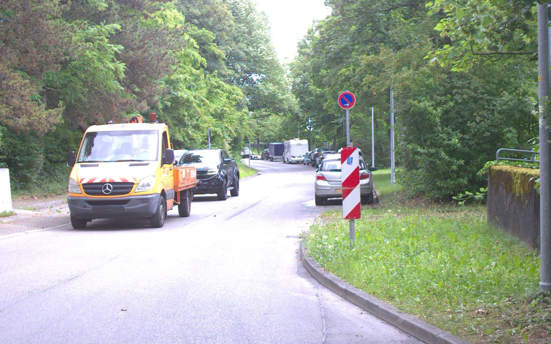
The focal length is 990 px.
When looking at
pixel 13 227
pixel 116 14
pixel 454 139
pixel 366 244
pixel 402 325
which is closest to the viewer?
pixel 402 325

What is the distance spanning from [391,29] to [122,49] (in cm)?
979

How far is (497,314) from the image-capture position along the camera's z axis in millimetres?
8683

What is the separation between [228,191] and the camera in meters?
34.3

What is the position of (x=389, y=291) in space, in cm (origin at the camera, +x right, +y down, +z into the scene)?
(113, 118, 983)

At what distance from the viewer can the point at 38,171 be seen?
35153mm

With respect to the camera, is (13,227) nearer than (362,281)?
No

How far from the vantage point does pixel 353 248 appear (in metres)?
13.4

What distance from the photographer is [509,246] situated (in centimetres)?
1331

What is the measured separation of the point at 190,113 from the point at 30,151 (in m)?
17.4

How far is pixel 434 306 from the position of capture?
29.9 ft

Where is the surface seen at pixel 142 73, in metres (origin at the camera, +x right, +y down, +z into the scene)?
(-5.17, -3.81, 38.45)

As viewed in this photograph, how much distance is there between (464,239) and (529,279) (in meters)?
3.16

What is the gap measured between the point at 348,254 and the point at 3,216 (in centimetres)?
1170

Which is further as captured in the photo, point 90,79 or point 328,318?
point 90,79

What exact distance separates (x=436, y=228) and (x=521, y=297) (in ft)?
19.3

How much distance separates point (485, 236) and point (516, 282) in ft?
13.0

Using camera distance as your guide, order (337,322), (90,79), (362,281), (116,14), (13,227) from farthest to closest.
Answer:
(90,79) > (116,14) > (13,227) > (362,281) > (337,322)

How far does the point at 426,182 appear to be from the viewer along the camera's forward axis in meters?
24.2

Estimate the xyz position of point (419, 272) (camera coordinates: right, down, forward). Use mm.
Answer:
(1637, 1132, 11261)

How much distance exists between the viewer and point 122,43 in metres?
35.5

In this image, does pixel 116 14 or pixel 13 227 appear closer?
pixel 13 227

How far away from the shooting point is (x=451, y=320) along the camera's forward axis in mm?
8526
